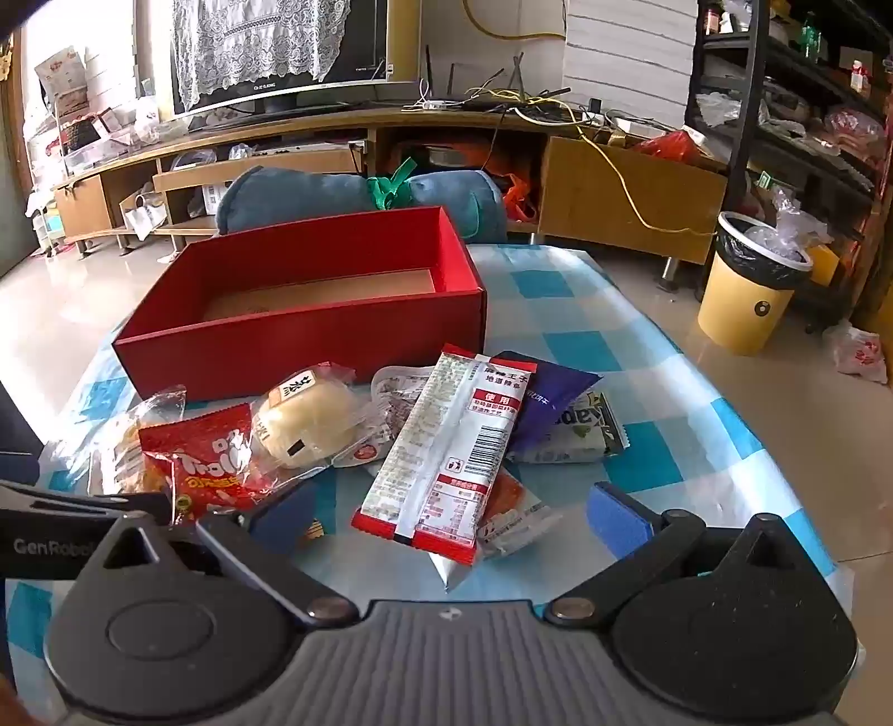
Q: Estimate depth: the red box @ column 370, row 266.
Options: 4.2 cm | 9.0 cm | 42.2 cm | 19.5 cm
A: 42.2 cm
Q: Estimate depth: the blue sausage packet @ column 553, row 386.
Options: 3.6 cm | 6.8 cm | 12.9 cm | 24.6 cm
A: 24.6 cm
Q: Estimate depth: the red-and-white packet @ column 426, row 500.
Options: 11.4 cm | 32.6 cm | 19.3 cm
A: 19.3 cm
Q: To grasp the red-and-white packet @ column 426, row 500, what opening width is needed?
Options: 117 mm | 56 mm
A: 56 mm
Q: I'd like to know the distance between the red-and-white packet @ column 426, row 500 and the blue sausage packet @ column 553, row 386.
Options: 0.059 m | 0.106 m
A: 0.106 m
